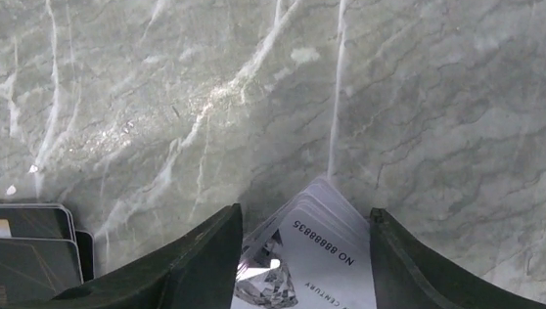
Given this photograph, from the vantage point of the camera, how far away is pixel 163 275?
88 mm

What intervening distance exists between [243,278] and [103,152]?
6.8cm

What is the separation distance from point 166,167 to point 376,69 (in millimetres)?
81

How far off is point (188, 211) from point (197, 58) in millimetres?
56

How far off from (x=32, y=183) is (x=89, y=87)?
0.147 ft

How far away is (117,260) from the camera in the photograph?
171 millimetres

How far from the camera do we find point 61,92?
0.157 meters

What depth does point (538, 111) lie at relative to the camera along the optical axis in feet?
0.431

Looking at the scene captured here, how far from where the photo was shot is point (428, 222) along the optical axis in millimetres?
146

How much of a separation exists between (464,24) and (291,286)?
0.351 ft

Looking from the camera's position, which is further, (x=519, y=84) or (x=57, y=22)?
(x=57, y=22)

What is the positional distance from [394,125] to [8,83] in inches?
5.35

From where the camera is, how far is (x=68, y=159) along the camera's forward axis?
0.536 ft

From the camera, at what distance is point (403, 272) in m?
0.086

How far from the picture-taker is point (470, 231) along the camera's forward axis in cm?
14.5

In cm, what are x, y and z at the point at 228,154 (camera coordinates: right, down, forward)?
(-1.5, 0.0, 15.3)

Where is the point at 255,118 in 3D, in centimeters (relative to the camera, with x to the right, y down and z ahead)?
(-0.5, -1.2, 14.8)

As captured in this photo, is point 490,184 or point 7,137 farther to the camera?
point 7,137

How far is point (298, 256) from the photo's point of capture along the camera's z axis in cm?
15.1

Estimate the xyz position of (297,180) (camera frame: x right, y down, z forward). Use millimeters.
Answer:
(9, 9, 151)

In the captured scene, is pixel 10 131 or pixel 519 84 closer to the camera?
pixel 519 84
